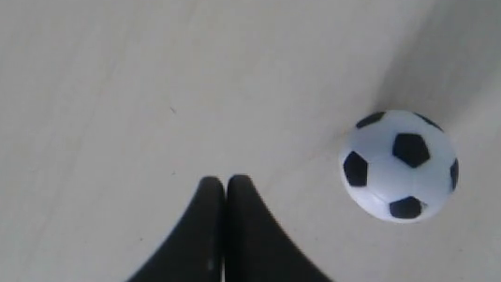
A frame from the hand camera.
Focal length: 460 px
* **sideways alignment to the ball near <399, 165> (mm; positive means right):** +50
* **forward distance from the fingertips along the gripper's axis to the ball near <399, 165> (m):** 0.015
